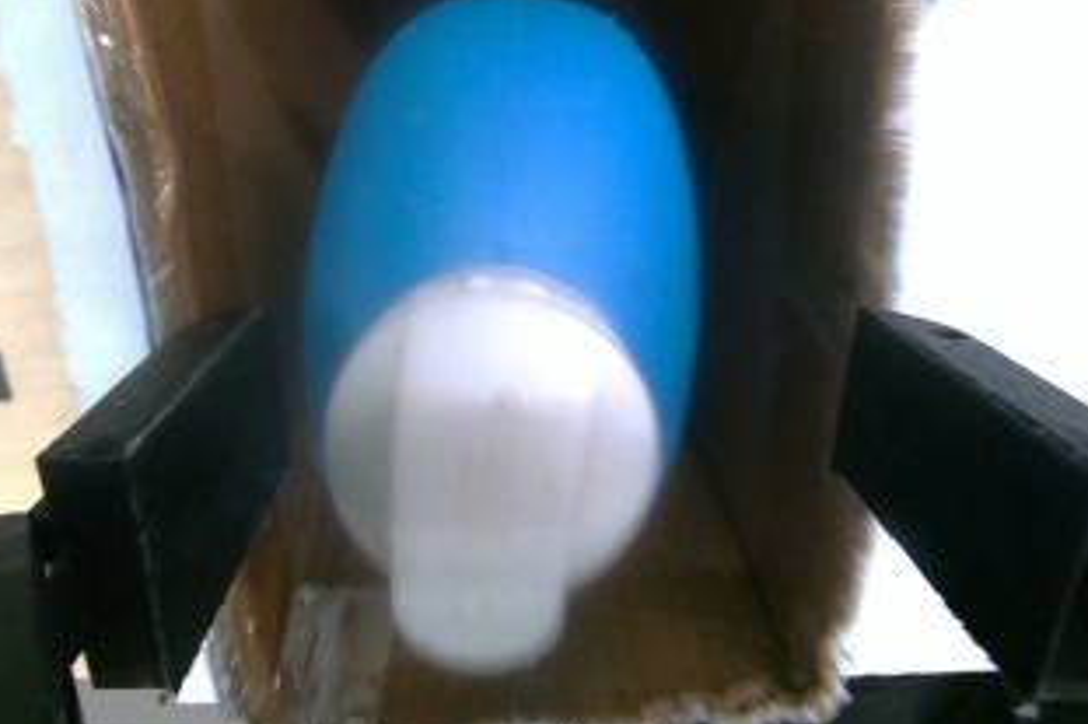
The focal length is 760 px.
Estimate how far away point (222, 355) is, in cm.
8.2
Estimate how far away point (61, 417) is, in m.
0.30
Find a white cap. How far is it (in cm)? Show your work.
Location: (495, 466)
Edges: (412, 295), (566, 593)
Span in pixels = sqrt((566 - 412)^2 + (593 - 295)^2) = 335 px
Physical span: about 3.7 cm
Distance = focal length * physical span / span in pixels = 760 * 3.7 / 335 = 8.4 cm
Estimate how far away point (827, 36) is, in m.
0.10
